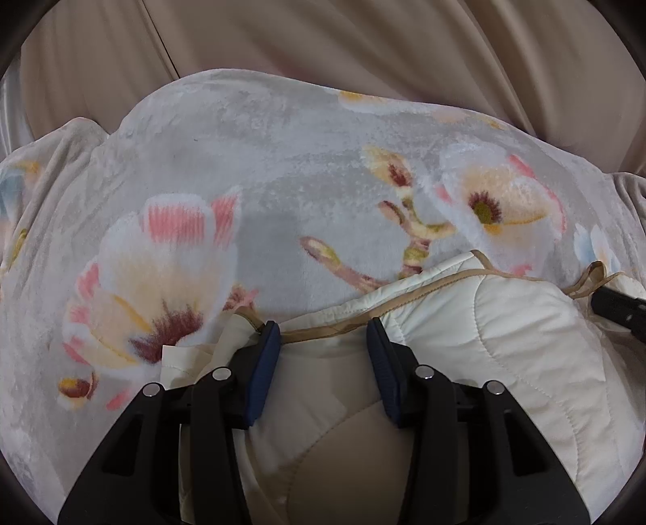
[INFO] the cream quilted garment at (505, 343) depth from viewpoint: 10.5 centimetres
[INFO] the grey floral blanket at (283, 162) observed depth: 21.2 centimetres
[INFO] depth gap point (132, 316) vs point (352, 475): 6.2 centimetres
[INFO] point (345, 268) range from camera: 15.7 centimetres
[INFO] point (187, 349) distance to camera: 10.8 centimetres
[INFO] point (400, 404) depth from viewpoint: 6.7 centimetres
